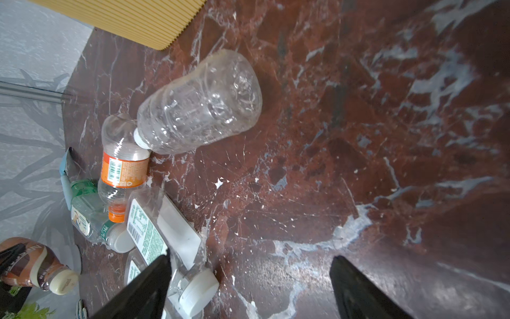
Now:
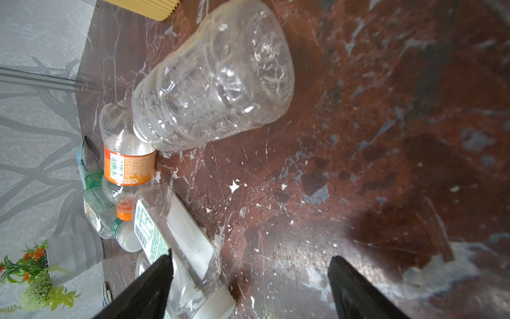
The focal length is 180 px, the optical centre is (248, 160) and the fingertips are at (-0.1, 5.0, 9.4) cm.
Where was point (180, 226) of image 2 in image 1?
[171, 220]
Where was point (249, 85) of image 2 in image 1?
[229, 105]
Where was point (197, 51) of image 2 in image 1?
[195, 82]
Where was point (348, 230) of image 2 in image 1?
[300, 207]
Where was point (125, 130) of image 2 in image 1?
[125, 138]
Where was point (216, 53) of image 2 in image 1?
[208, 84]
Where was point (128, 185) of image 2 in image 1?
[123, 188]
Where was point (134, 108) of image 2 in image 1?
[139, 119]
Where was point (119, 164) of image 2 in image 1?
[117, 168]
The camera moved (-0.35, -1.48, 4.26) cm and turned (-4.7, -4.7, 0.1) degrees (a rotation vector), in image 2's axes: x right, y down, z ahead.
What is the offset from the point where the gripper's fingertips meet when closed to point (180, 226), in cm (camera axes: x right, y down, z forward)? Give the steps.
Same point in image 1: (171, 220)
Lens distortion: small
With the camera's turn undone = (171, 220) rotated by (4.7, 4.7, -0.1) degrees = (190, 203)
Shift in y = 203 - 226 = -23 px
Pixels from centre = 203 - 160 = 43 px
Depth = (focal length × move down - pixels from centre × move ahead) / shift = (180 × (-1.48) - 43 × 4.26) / (-23) = (-266.4 - 183.18) / (-23) = -449.58 / (-23) = 19.5 cm
Right of the camera ≈ -7.4 cm
Down from the camera ≈ 6.6 cm
Offset = (right, down, depth) - fingertips = (-7.4, 6.6, 19.5) - (-0.1, 5.0, 9.4) = (-7.3, 1.6, 10.1) cm
Between the fingers? no
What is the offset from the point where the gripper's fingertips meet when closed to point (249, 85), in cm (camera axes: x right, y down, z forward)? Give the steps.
Same point in image 1: (229, 105)
Lens distortion: small
With the camera's turn undone = (229, 105) rotated by (4.7, 4.7, -0.1) degrees = (243, 89)
Shift in x = 243 - 249 = -6 px, too small to triangulate
Depth by eye ≈ 8.0 cm
Right of the camera ≈ 0.0 cm
Down from the camera ≈ -3.1 cm
Offset = (right, down, depth) - fingertips = (0.0, -3.1, 8.0) - (-0.1, 5.0, 9.4) = (0.1, -8.1, -1.4) cm
Between the fingers? no
